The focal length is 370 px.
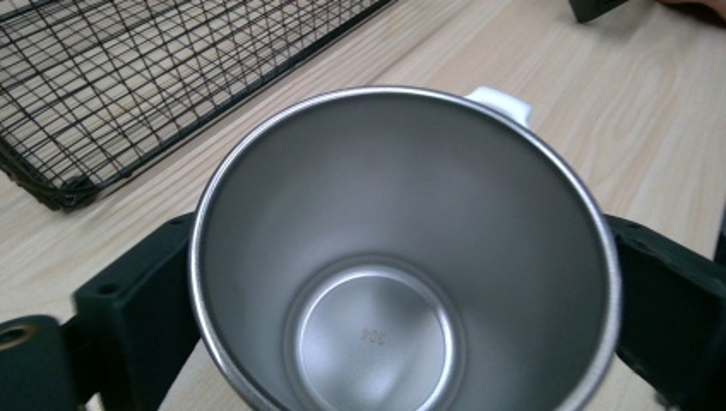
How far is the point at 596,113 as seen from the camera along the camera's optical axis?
25.3cm

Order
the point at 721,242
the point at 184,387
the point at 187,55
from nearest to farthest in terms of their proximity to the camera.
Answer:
the point at 184,387, the point at 721,242, the point at 187,55

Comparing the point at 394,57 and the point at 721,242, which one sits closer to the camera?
the point at 721,242

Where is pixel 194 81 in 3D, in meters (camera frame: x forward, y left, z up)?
(0.252, 0.115, 0.085)

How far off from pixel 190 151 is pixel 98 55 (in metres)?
0.125

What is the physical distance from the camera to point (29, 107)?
235mm

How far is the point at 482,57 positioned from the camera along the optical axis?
0.283 m

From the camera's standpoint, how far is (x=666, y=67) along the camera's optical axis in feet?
0.939

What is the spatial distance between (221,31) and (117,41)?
0.249 ft

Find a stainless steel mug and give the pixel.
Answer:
(403, 256)

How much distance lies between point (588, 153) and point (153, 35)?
32.2 centimetres

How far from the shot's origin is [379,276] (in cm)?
12.8

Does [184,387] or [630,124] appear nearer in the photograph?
[184,387]

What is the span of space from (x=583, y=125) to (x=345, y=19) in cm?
19.9

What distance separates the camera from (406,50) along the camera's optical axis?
11.19 inches

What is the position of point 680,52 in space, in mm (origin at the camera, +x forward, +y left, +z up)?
(298, -256, 124)

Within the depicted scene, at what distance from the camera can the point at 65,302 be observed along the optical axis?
0.168 m

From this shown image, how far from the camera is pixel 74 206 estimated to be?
0.644ft
